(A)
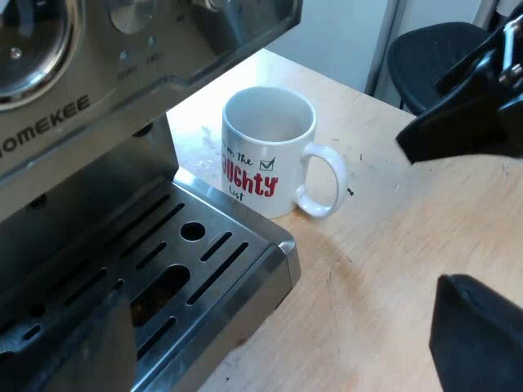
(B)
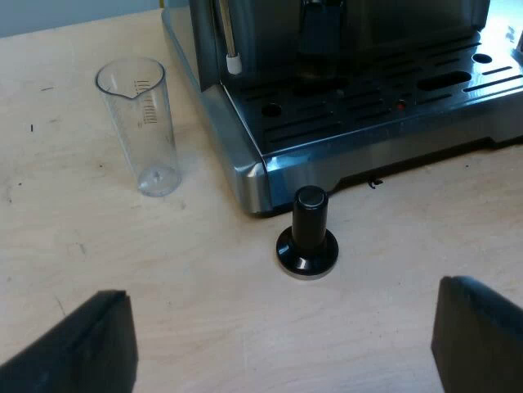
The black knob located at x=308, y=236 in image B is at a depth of 36.5 centimetres.
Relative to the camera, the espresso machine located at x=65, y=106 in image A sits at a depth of 15.2 centimetres.
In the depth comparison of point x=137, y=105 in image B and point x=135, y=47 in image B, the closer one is point x=137, y=105 in image B.
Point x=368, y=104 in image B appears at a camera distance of 44.1 centimetres.
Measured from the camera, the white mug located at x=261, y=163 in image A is 40.5 centimetres away.
